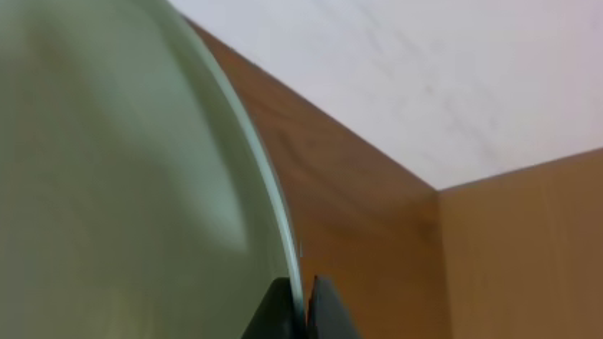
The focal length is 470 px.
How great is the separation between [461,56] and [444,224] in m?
0.363

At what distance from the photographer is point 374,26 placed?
0.475 metres

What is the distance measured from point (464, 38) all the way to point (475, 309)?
0.421 metres

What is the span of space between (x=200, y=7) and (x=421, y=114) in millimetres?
318

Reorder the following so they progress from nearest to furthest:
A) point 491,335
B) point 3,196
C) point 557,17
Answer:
point 3,196 → point 557,17 → point 491,335

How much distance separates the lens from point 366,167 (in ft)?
2.174

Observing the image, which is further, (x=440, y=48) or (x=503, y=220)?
(x=503, y=220)

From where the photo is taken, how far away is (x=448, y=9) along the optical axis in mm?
449

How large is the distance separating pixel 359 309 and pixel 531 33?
0.357m

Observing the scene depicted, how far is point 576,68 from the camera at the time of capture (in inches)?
20.52

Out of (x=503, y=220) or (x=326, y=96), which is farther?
(x=503, y=220)

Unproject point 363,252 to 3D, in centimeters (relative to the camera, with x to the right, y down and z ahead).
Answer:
(7.9, 10.3, 59.4)

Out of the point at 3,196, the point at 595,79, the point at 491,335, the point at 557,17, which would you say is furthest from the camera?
the point at 491,335

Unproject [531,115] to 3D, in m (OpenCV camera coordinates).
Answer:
(0.301, -0.071, 0.607)

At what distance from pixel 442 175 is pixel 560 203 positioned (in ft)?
0.577

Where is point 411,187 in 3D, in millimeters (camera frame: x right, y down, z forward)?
(177, 28, 754)

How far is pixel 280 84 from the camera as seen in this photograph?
0.559 metres

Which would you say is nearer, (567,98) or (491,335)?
(567,98)

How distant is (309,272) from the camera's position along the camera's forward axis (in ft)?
1.657

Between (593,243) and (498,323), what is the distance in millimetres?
170

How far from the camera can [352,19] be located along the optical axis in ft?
1.533

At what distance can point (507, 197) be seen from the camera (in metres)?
0.738

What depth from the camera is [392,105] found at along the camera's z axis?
599mm
